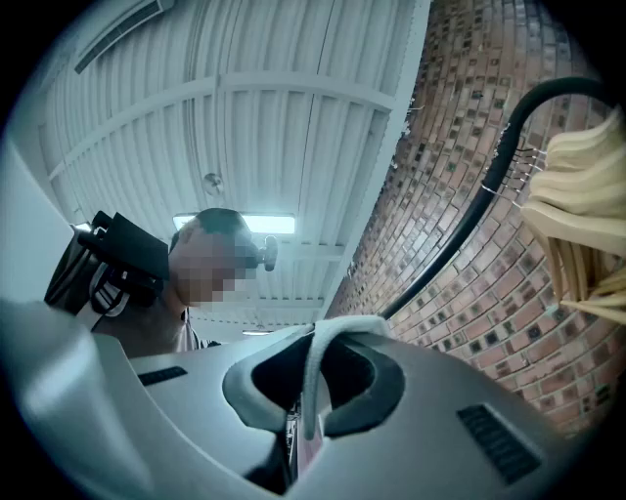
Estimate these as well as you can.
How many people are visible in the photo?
One person

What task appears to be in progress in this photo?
The task appears to involve handling clothing or hangers near a rail.

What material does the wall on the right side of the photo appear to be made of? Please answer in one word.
Brick

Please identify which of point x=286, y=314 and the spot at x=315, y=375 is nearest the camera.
the spot at x=315, y=375

